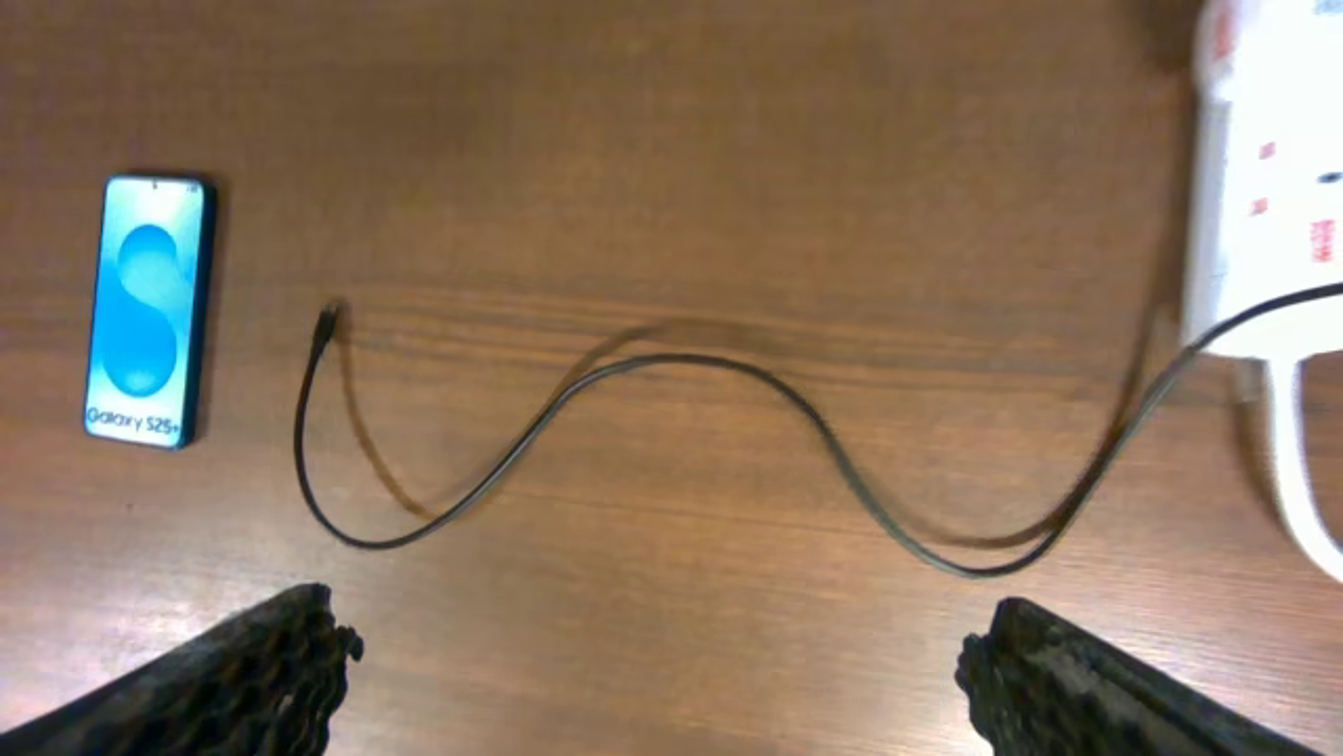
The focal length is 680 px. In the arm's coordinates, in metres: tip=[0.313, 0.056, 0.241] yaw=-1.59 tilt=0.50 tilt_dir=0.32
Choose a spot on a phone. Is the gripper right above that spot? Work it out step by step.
Phone: pixel (152, 290)
Spot straight below the gripper: (759, 467)
Offset right in the picture ≈ -0.357 m
Offset up in the picture ≈ 0.097 m
Picture right, in the arm's axes = (cos(yaw), sin(yaw)) = (cos(-1.59), sin(-1.59)) = (-0.019, -1.000)
Picture up, in the arm's axes = (-sin(yaw), cos(yaw)) = (1.000, -0.019)
Move = offset right * picture right + offset up * picture up = -0.357 * (-0.019, -1.000) + 0.097 * (1.000, -0.019) = (0.104, 0.355) m
Target = tip + move = (0.313, 0.056) + (0.104, 0.355) = (0.417, 0.411) m
Length of the move = sqrt(0.104^2 + 0.355^2) = 0.370 m
Lined up (within 0.02 m)? 0.370 >= 0.02, so no
